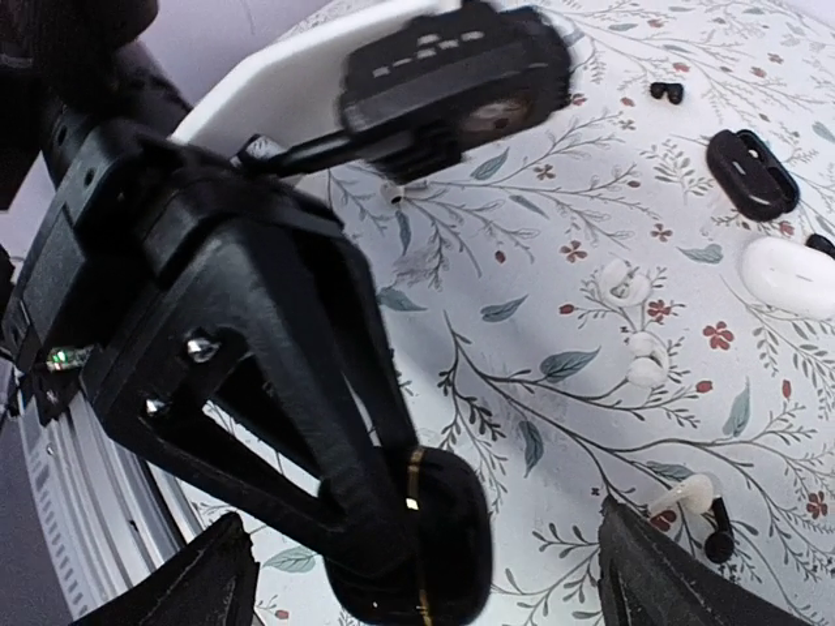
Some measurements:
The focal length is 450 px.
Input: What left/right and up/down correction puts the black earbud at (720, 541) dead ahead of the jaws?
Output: Right: 13.1 cm, then down: 6.7 cm
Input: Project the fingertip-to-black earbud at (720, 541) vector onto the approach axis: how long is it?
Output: Approximately 2.6 cm
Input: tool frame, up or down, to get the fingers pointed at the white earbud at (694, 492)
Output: Down
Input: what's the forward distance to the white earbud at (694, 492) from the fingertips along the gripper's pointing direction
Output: Approximately 4.6 cm
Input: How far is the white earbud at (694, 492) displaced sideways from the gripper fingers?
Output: Right: 11.9 cm
